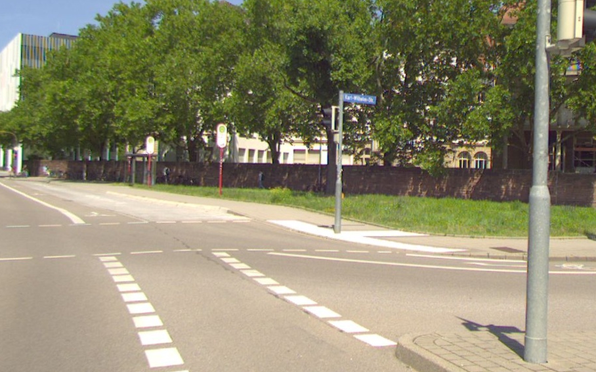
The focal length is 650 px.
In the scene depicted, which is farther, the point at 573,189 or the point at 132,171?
the point at 132,171

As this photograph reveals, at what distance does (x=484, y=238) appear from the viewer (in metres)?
16.0

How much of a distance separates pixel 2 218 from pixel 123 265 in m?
10.0

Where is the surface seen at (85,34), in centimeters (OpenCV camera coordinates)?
(-2286, -1586, 7349)

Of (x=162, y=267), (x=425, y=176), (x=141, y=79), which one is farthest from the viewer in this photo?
(x=141, y=79)

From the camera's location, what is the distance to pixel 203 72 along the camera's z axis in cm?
5854

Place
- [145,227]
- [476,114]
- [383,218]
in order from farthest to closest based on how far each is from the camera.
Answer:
[476,114], [383,218], [145,227]

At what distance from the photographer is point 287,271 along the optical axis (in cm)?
989

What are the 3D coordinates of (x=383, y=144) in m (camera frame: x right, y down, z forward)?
(6.01, -2.77, 45.21)

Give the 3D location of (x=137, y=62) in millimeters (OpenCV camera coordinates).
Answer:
(-13810, -10432, 58613)

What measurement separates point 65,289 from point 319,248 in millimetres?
5780

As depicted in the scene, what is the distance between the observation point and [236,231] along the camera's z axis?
15591 mm

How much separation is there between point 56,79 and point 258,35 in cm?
2491

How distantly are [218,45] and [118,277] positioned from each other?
1735 inches

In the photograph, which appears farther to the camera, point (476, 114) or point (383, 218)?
point (476, 114)

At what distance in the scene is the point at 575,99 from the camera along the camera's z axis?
3901 cm

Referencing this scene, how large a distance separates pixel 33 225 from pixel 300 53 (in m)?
15.1

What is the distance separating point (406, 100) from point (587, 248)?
1340 inches

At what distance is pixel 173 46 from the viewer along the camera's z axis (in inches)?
2180

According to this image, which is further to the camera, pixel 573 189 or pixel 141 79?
pixel 141 79

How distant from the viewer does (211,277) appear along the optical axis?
30.5ft

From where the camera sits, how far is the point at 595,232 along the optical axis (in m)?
18.0

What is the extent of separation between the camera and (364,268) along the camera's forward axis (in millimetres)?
10551
